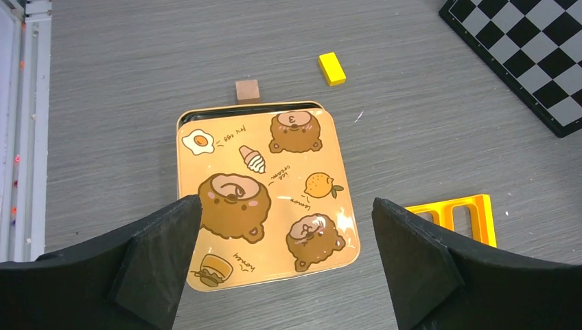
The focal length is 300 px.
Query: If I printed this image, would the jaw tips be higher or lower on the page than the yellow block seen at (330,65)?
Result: lower
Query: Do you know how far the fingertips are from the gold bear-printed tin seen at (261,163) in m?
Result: 0.185
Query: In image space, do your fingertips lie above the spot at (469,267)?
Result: yes
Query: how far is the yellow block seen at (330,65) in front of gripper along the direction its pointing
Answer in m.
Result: 0.325
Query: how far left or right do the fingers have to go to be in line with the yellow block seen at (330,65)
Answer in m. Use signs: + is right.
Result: 0.065
